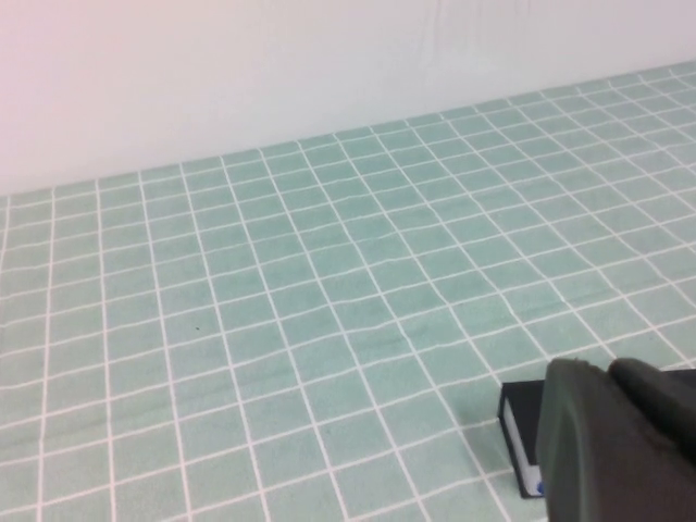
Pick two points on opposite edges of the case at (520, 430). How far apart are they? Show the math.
Real size ≈ 7.0 cm
Endpoints: (520, 382), (520, 493)
Size in pixels = 493 - 382 = 111 px
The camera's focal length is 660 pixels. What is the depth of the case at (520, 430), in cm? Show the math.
Distance = focal length · real size / size in pixels = 660 · 7.0 / 111 = 41.6 cm
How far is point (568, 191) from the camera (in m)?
0.686
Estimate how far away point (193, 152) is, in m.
0.793
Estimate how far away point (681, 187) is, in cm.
67.8
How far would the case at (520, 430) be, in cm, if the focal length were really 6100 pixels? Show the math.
Distance = focal length · real size / size in pixels = 6100 · 7.0 / 111 = 384.7 cm
